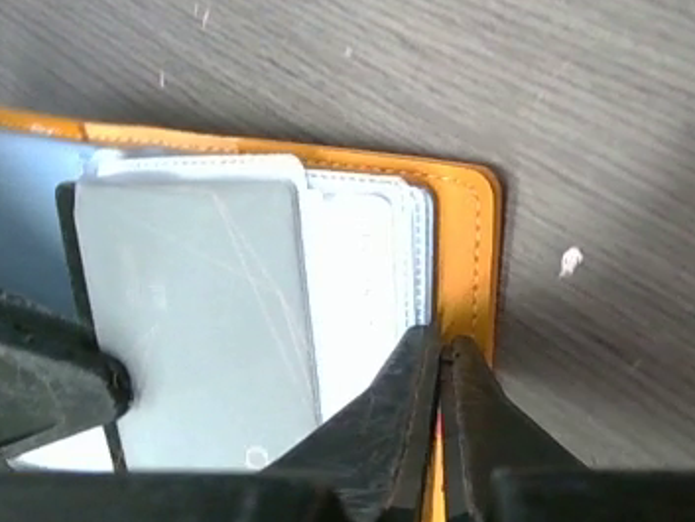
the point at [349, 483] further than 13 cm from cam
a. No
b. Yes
a

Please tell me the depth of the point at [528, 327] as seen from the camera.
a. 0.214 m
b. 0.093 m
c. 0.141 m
c

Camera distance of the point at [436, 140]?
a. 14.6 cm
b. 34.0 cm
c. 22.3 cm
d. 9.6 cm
a

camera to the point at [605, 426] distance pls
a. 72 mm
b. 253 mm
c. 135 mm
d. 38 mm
c

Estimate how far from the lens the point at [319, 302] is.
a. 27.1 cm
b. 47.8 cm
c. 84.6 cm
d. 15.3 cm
d

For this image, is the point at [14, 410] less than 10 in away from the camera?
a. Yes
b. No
a

